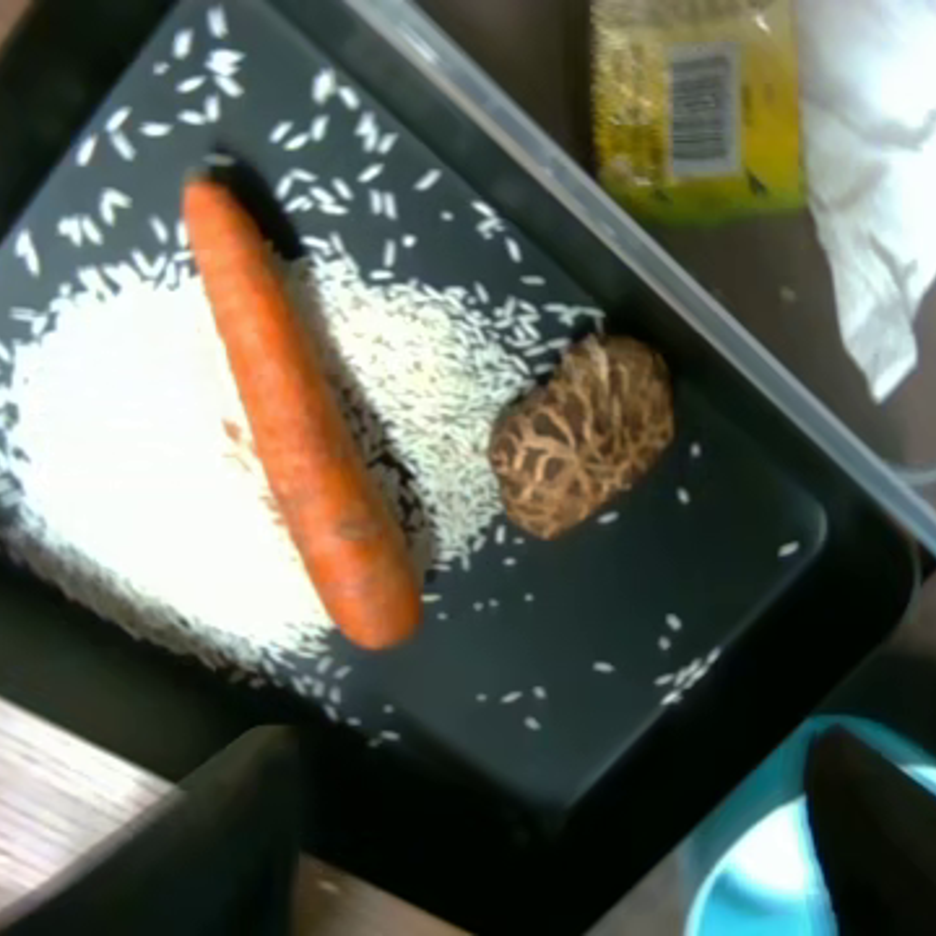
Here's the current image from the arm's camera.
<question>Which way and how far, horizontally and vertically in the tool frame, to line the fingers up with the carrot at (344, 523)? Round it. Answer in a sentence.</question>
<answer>To line the gripper up with the carrot at (344, 523) in its own frame, it should move 6cm left and 4cm down.</answer>
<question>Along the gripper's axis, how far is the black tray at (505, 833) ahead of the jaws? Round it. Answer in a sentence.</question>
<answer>Depth-wise, along the approach, the black tray lies in front of the fingers by 15cm.</answer>
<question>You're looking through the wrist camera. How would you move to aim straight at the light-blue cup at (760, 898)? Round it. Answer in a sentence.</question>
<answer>Getting the TCP in line with the light-blue cup at (760, 898) takes 8cm right and 23cm down.</answer>
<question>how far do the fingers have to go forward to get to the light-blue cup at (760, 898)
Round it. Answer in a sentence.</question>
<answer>Projected onto the approach axis, the distance from the fingertips to the light-blue cup at (760, 898) comes to 16cm.</answer>
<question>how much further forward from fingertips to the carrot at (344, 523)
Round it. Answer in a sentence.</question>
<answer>The approach-axis offset between the TCP and the carrot is 13cm.</answer>
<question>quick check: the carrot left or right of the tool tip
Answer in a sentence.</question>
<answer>To bring the tool in line with the carrot, nudge it left.</answer>
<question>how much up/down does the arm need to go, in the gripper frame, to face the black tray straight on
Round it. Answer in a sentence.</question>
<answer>The end-effector-frame vertical offset from the gripper line to the black tray comes out to 18cm down.</answer>
